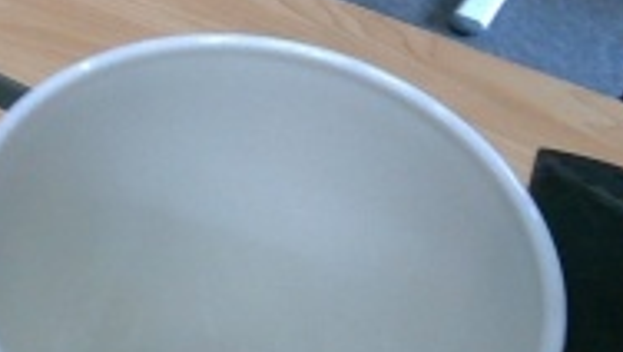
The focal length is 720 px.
Give the depth of point (293, 234) relative to the camera. [inches] 4.7 in
Estimate how far from the lens point (8, 28) is. [inches] 13.4 in
Is it point (608, 28) or point (432, 81) that's farther from the camera? Point (608, 28)
How far back from point (183, 51) is point (435, 88) along the optical axis? [inches] 10.6 in
Quick one: depth of point (578, 68)? [inches] 58.8 in
